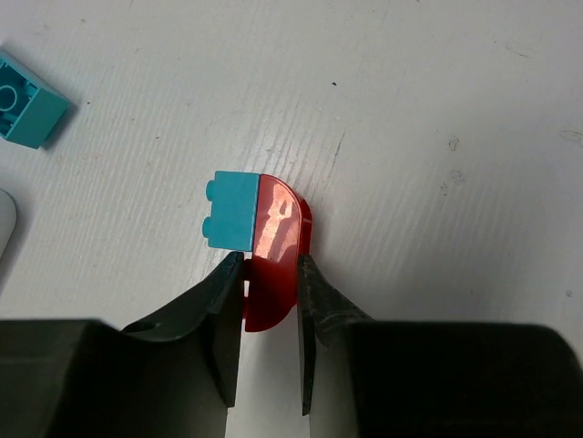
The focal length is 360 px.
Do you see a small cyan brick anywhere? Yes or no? Yes
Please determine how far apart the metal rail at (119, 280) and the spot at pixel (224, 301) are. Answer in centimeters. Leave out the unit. No metal rail in this image
